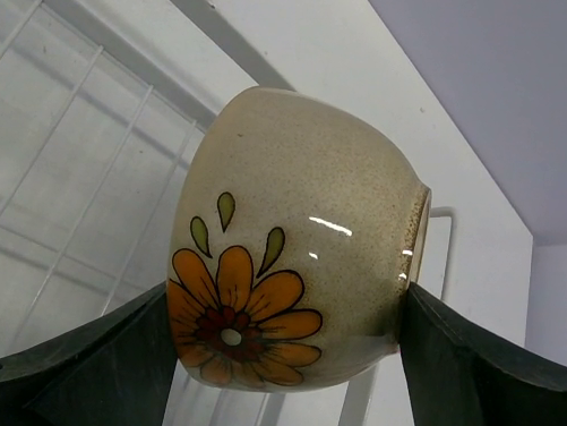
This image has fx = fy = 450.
How far back from the lens is the spot at pixel x=190, y=402? Round it. 26 centimetres.
How far is the spot at pixel x=250, y=214 from where the picture was taken? Round it. 12 centimetres.
what's the real distance the spot at pixel x=380, y=286 to the spot at pixel x=250, y=214
Round it. 4 centimetres.
Give the depth of the spot at pixel x=254, y=164 relative to the camera. Round it. 12 centimetres.
How much is the distance from the spot at pixel x=161, y=108 to the spot at pixel x=190, y=402? Round it. 17 centimetres.
What is the Euclidean distance between the spot at pixel x=254, y=164 and the spot at pixel x=541, y=410? Round it. 9 centimetres.
Could you estimate how far the spot at pixel x=173, y=270 is from the camera? Round it. 12 centimetres.
